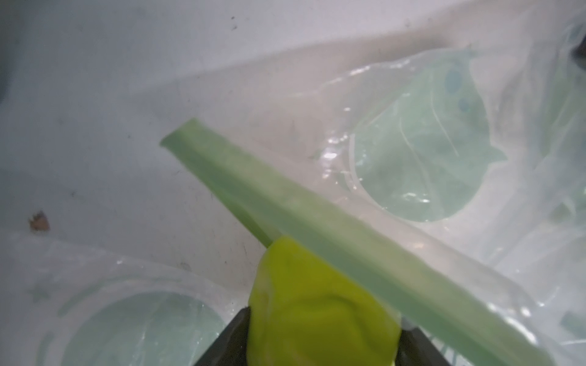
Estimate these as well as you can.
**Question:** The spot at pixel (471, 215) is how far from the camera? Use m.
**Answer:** ~0.122 m

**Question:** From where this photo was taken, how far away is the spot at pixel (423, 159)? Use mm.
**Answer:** ~111 mm

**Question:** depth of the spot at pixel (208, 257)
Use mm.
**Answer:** ~122 mm

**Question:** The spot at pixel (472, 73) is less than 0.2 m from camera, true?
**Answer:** Yes

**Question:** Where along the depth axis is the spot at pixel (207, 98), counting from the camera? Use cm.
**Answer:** ~11.2 cm

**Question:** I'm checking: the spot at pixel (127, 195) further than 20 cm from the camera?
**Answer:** No

